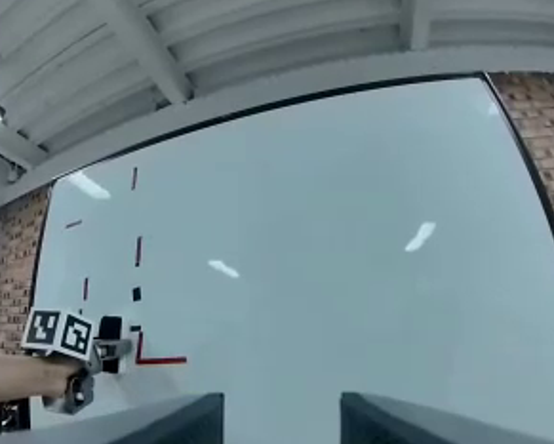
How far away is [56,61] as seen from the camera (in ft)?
4.968

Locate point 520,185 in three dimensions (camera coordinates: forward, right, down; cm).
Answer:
(43.1, 44.0, -7.6)

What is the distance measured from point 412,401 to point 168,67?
6.534ft

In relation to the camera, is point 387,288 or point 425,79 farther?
point 425,79

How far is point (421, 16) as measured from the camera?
4.468 feet

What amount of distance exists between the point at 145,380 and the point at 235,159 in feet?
1.559

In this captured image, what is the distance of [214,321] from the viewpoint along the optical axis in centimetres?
47.7

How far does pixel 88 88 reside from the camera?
5.828 ft

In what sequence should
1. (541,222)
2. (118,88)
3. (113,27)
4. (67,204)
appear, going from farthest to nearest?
(118,88) > (113,27) > (67,204) > (541,222)

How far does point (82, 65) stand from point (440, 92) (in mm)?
2083

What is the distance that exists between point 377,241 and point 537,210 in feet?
0.996

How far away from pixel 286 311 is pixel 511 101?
169.8cm

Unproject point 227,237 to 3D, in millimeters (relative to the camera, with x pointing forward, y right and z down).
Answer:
(533, -93, 28)

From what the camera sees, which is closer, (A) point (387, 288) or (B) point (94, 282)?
(A) point (387, 288)

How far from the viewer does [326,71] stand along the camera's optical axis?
1630 mm

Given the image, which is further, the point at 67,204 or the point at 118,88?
the point at 118,88

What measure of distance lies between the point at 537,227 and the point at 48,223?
114.5cm

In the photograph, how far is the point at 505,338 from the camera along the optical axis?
1.147 feet

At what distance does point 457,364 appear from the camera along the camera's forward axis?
355 mm

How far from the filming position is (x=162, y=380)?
1.495ft

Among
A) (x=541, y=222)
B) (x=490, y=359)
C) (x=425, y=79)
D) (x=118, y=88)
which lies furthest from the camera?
(x=118, y=88)

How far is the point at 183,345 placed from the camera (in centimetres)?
47.2

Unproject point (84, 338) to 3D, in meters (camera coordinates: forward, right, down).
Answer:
(0.365, -0.293, 0.170)
